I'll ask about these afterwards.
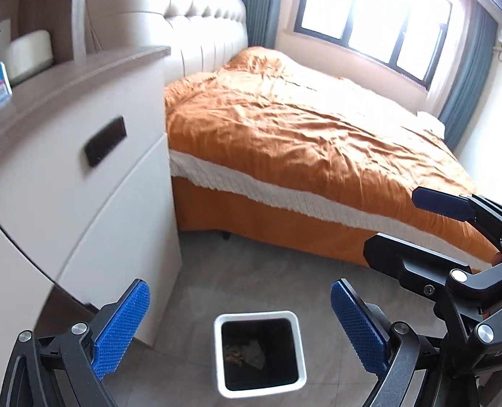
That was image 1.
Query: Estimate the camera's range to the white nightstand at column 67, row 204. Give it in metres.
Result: 0.177 m
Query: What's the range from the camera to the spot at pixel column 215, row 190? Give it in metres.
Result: 0.675 m
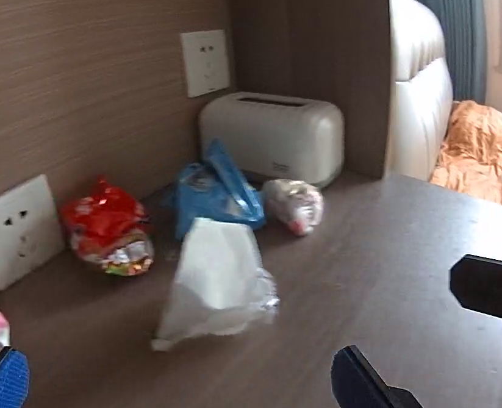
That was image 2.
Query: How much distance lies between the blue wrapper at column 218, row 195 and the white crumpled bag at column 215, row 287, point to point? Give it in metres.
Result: 0.132 m
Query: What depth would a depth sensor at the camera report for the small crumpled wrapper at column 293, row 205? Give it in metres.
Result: 0.348 m
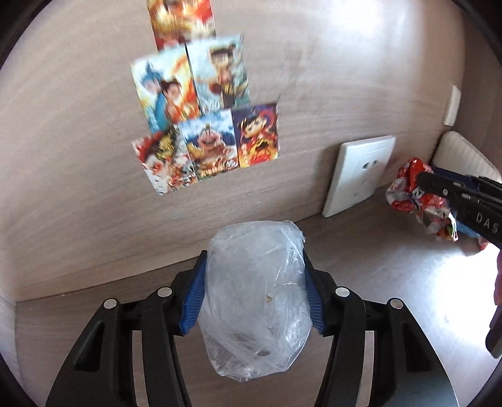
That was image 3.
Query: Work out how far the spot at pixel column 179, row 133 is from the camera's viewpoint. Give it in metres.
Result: 0.091 m
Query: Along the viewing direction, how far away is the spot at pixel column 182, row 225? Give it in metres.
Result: 0.138 m
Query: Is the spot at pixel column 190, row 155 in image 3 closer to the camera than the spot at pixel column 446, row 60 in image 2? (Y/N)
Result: Y
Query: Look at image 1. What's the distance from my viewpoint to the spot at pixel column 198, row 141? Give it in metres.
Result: 0.589 m
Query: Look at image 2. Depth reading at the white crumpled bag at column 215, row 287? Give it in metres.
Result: 0.206 m
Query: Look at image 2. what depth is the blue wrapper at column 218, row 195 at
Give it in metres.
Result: 0.326 m
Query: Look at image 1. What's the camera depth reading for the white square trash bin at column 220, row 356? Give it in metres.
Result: 0.402 m
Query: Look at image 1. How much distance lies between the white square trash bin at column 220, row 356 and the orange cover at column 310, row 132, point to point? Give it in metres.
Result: 0.704 m
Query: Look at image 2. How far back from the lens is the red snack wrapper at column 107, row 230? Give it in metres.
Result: 0.301 m
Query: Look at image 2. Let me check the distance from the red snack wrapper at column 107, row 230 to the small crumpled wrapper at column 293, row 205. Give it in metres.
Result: 0.168 m
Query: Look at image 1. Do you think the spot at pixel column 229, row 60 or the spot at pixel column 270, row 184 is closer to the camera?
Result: The spot at pixel column 270, row 184
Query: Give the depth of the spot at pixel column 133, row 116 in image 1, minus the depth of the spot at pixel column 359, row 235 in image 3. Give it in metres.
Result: 0.092 m
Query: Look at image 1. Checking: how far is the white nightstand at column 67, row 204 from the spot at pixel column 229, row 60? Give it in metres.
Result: 1.372 m
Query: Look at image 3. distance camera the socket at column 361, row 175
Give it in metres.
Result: 0.163 m
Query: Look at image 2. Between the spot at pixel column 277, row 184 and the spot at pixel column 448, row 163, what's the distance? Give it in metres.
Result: 1.101 m
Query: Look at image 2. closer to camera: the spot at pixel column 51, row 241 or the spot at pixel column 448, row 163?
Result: The spot at pixel column 51, row 241
